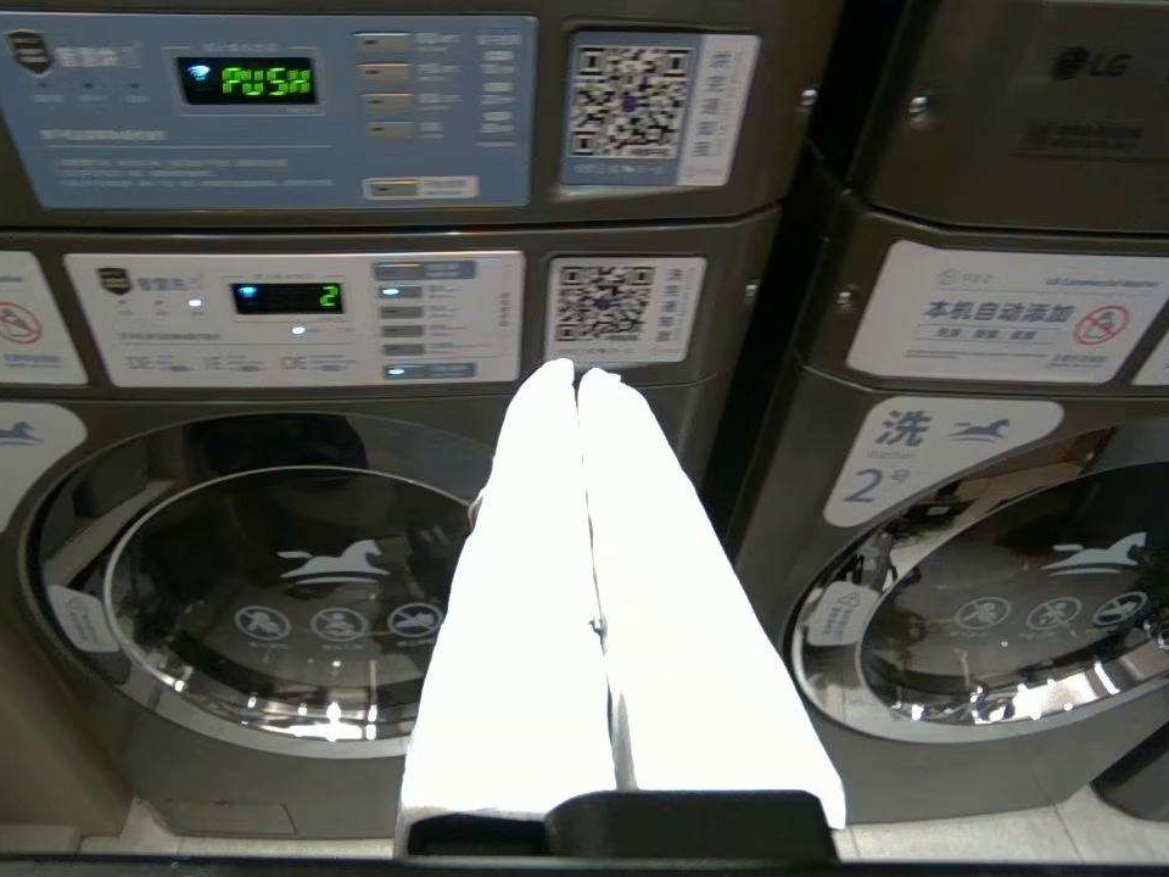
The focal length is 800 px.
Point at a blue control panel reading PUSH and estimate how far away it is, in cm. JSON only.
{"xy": [174, 111], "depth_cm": 41.9}
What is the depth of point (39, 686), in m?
0.901
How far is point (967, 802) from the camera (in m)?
1.156
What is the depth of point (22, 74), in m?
0.404
